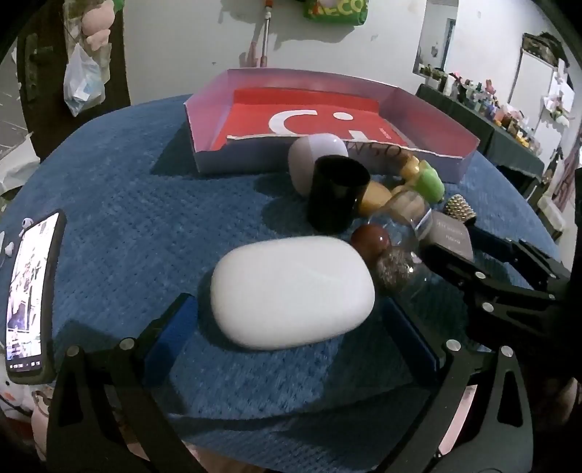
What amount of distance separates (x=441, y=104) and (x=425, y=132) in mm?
1172

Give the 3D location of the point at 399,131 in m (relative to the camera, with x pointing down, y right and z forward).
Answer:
(-0.170, 0.187, 0.319)

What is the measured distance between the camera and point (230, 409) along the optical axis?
0.252 feet

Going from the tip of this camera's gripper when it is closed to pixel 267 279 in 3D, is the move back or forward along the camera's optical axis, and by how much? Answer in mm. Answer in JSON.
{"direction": "back", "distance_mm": 34}

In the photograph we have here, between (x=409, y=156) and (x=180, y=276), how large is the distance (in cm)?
21.8

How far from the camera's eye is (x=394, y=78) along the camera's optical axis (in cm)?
106.6

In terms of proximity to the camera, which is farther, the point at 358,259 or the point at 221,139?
the point at 221,139

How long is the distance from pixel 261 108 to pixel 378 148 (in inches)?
8.78

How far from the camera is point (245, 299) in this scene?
0.298ft

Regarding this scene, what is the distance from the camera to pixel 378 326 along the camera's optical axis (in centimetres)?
11.0

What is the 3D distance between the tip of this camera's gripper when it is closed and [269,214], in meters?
0.06

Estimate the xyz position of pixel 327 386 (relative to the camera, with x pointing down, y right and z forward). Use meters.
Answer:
(0.074, 0.019, 0.088)

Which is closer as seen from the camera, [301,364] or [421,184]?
[301,364]

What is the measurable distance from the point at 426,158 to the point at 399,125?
197 mm

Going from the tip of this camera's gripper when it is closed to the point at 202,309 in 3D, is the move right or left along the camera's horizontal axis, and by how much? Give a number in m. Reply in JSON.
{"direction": "left", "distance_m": 0.046}

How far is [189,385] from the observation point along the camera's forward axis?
3.22 inches

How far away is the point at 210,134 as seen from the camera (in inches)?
8.60

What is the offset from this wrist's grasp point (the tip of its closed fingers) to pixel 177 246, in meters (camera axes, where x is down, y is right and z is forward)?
(-0.026, -0.073, 0.005)

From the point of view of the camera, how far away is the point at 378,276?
0.388 ft

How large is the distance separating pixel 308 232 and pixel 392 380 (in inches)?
4.24

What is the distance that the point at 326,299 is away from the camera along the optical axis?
0.09m

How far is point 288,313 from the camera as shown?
0.291 ft

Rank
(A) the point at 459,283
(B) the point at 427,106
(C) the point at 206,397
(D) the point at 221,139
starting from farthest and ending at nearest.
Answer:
(B) the point at 427,106
(D) the point at 221,139
(A) the point at 459,283
(C) the point at 206,397

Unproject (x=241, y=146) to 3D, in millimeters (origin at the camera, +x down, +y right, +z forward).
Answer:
(-67, -37, 164)

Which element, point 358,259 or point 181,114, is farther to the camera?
point 181,114

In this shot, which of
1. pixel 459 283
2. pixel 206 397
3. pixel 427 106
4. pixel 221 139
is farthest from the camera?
pixel 427 106

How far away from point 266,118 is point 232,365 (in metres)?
0.30
